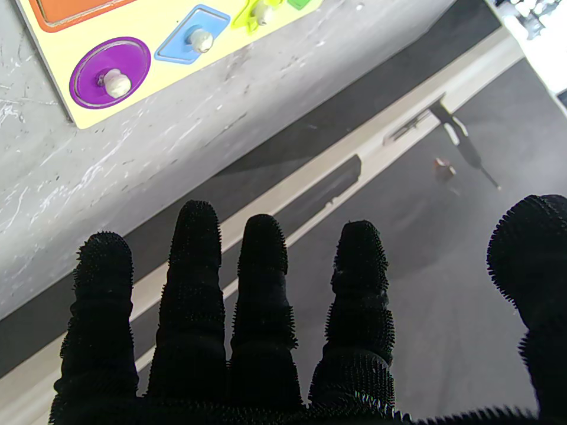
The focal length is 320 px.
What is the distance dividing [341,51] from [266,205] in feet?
0.858

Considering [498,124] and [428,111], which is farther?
[498,124]

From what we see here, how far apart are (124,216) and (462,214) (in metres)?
0.678

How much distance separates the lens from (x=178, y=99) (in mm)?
253

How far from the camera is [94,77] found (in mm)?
163

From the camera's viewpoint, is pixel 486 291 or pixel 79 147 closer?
pixel 79 147

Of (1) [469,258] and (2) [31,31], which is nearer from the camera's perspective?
(2) [31,31]

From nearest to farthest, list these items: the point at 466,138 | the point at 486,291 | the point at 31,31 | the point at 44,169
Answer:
the point at 31,31
the point at 44,169
the point at 486,291
the point at 466,138

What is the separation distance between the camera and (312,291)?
562mm

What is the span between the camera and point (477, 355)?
2.166 ft

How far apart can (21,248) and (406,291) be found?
1.980 ft

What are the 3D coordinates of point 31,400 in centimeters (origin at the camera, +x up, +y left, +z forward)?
(-23.1, 30.8, 36.3)

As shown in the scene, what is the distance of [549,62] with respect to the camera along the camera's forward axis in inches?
126.15

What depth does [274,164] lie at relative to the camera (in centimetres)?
58.6

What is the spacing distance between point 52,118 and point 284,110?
1.254 ft

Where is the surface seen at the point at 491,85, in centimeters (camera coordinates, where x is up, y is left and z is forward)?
(32.4, -52.6, 86.9)

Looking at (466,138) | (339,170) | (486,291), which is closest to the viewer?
(339,170)

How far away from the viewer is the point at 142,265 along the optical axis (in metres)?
0.456

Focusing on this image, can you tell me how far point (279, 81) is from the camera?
15.18 inches

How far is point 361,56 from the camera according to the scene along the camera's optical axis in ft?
1.904

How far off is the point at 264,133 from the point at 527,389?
0.737 meters

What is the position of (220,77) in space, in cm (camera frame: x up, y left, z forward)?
(11.5, 5.4, 27.2)

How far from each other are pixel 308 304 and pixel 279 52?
396 millimetres
